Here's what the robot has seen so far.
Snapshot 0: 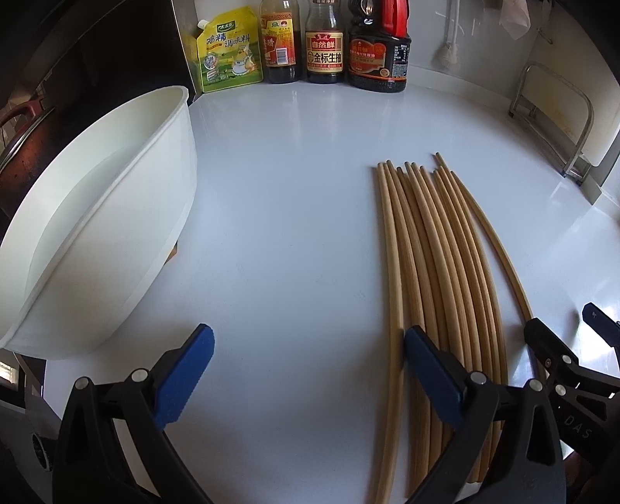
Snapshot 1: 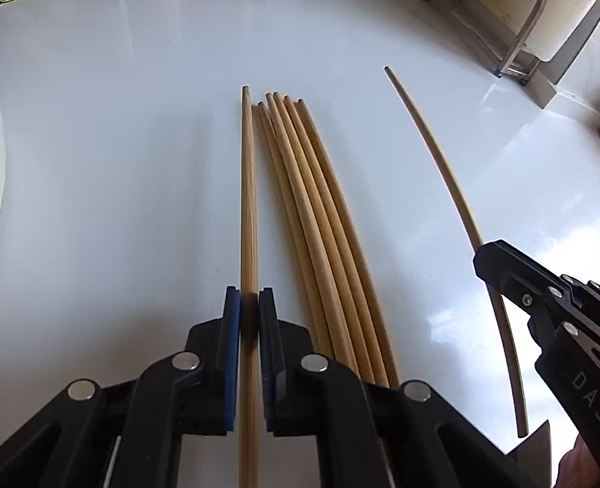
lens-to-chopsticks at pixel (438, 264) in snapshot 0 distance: 12.9 centimeters
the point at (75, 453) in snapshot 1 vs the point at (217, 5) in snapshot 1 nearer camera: the point at (75, 453) in snapshot 1
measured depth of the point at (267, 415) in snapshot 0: 9.9 centimeters
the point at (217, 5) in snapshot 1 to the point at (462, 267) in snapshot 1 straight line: 32.6 centimeters
